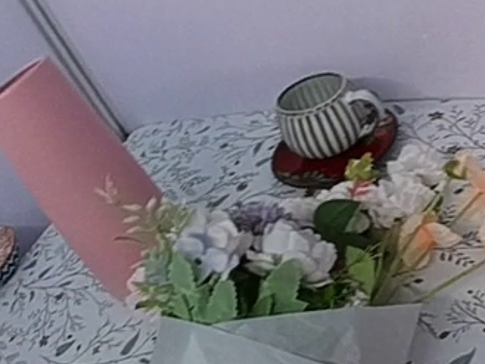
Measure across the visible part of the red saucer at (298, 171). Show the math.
Physical span: about 14.6 cm
Opposite edges: (274, 172), (394, 140)
Span in pixels = sqrt((394 - 274)^2 + (172 - 140)^2) = 124 px
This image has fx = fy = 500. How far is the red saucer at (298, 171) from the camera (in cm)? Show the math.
Depth = focal length * physical span / span in pixels = 500 * 14.6 / 124 = 58.9 cm
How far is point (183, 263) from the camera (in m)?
0.308
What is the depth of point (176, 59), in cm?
75.3
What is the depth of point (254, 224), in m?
0.340
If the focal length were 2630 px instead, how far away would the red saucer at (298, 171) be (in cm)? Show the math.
Depth = focal length * physical span / span in pixels = 2630 * 14.6 / 124 = 309.7 cm
